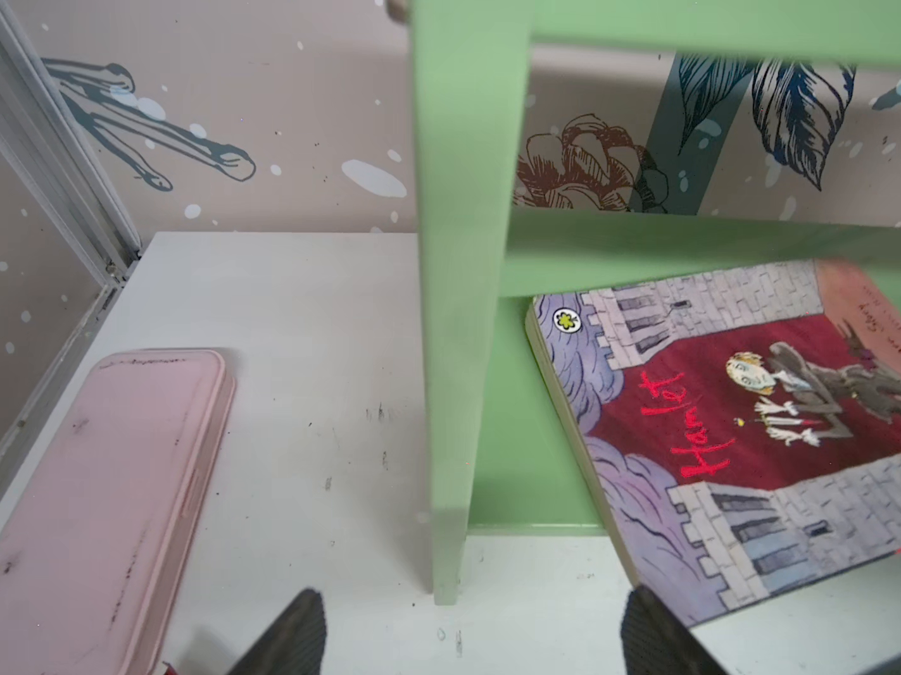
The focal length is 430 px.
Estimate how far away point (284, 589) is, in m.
0.249
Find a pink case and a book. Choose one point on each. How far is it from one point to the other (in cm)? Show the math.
Pink case: at (50, 644), depth ≈ 20.2 cm
Book: at (784, 441), depth ≈ 17.6 cm
Difference in the image plane ≈ 34.2 cm
Depth difference = 20.2 − 17.6 = 2.6 cm
Total distance = √(difference in the image plane² + depth difference²) = √(34.2² + 2.6²) = 34.3 cm
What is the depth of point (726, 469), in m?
0.166
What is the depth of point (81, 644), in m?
0.203
